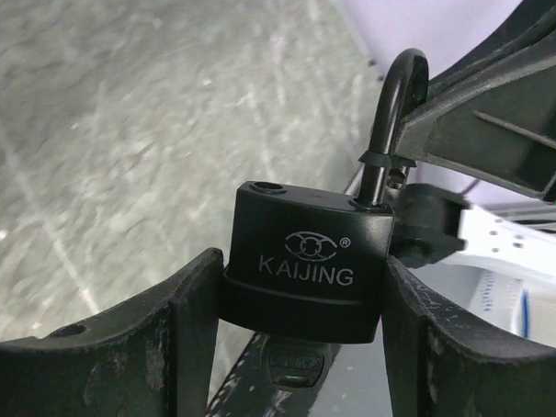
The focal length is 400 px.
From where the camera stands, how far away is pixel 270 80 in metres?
0.467

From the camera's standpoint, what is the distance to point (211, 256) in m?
0.136

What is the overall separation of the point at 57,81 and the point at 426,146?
302 millimetres

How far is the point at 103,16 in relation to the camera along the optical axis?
1.176 ft

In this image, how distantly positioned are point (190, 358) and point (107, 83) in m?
0.316

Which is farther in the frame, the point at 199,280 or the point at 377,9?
the point at 377,9

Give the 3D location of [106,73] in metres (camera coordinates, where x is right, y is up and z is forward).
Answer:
(-0.145, 0.114, 0.354)

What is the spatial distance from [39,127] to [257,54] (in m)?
0.240

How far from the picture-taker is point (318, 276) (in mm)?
123

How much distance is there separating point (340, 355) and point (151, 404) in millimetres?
442

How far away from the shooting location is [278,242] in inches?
4.88

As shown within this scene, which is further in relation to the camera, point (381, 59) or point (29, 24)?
point (381, 59)

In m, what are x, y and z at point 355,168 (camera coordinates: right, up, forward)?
(0.108, 0.056, 0.545)

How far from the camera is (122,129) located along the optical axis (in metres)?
0.357

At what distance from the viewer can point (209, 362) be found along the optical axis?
12.2cm

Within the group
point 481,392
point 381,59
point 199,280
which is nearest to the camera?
point 481,392

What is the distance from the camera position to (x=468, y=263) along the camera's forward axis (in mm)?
412

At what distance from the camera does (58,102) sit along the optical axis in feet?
1.082

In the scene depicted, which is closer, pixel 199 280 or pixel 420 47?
pixel 199 280

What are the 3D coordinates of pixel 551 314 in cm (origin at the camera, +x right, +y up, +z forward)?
(60.9, -23.6, 81.4)

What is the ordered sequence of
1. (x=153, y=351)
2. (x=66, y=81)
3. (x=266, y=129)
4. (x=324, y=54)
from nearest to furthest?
(x=153, y=351) → (x=66, y=81) → (x=266, y=129) → (x=324, y=54)

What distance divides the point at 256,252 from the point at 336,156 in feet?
1.363

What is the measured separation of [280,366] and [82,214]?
25.2 centimetres
